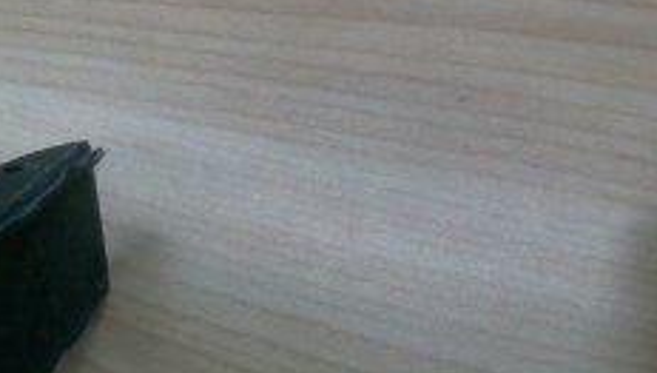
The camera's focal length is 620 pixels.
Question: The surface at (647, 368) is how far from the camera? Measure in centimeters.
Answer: Approximately 10.4 centimeters.

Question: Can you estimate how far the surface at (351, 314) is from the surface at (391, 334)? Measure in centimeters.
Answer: Approximately 0.8 centimeters.

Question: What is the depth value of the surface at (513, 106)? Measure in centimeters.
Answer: About 12.3 centimeters from the camera.

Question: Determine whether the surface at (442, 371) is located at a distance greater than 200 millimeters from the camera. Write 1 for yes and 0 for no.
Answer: 0

